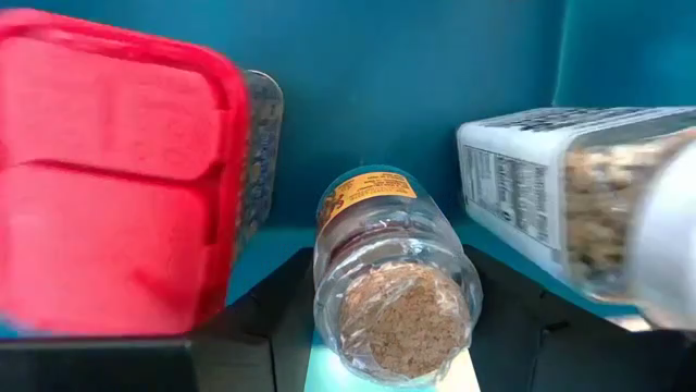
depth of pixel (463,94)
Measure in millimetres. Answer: Roughly 151 mm.
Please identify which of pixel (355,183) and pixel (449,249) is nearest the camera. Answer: The closer one is pixel (449,249).
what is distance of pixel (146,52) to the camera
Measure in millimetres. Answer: About 63 mm from the camera.
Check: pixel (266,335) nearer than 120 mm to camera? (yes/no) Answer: yes
